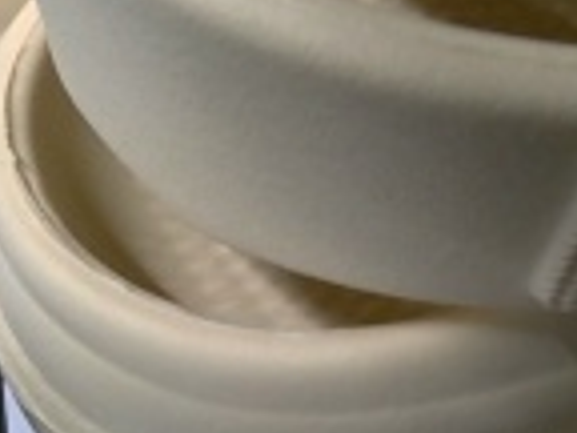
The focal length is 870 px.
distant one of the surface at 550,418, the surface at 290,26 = surface at 550,418
